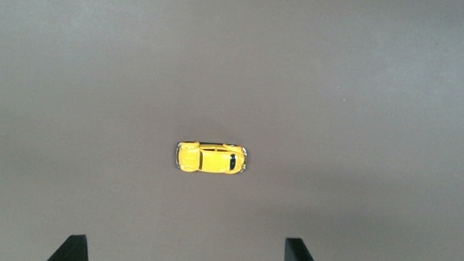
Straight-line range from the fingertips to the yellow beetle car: 35.8 cm.
